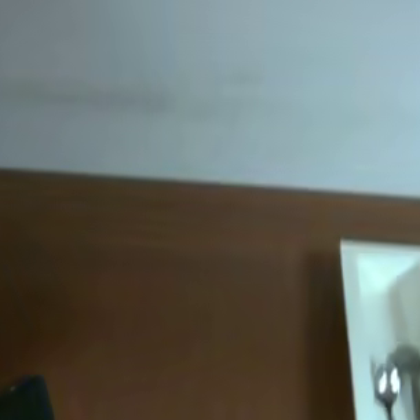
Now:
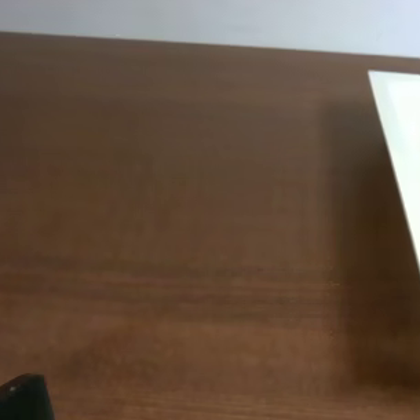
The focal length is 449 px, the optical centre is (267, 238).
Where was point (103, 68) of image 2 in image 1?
[121, 212]
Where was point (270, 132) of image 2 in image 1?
[259, 289]
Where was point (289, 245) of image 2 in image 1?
[269, 413]
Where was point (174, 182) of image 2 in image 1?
[180, 346]
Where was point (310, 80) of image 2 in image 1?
[295, 225]
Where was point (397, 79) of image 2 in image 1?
[362, 251]
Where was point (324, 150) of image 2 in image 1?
[302, 309]
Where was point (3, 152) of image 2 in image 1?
[43, 313]
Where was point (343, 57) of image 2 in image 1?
[324, 195]
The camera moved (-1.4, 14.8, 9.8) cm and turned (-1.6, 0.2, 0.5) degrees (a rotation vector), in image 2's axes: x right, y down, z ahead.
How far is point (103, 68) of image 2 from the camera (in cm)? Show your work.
Match in image 1: (121, 212)
Lens distortion: small
Without the rotation = (121, 212) rotated by (1.6, -0.2, -0.5) degrees = (119, 201)
Shift in y = 201 − 68 = 133 px
Pixels from centre = 201 − 238 = -37 px
Depth = (focal length × move down − pixels from centre × move ahead) ÷ shift = (449 × 14.8 − (-37) × 9.8) ÷ 133 = (6645.2 − (-362.6)) ÷ 133 = 7007.8 ÷ 133 = 52.7 cm
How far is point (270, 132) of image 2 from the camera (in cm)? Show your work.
Match in image 1: (259, 289)
Lens distortion: small
Without the rotation = (259, 289) rotated by (1.6, -0.2, -0.5) degrees = (258, 276)
Shift in y = 276 − 132 = 144 px
Pixels from centre = 276 − 238 = 38 px
Depth = (focal length × move down − pixels from centre × move ahead) ÷ shift = (449 × 14.8 − 38 × 9.8) ÷ 144 = (6645.2 − 372.4) ÷ 144 = 6272.8 ÷ 144 = 43.6 cm
